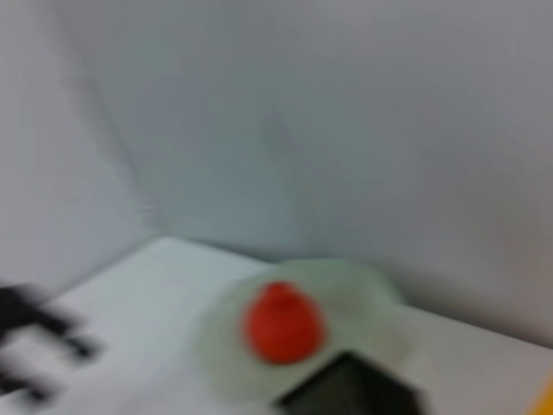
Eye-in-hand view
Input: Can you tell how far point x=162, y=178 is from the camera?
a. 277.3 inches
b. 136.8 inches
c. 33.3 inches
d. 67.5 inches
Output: c
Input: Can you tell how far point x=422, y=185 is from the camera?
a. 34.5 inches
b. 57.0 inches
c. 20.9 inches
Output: c
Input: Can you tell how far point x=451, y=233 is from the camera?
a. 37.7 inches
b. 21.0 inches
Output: b
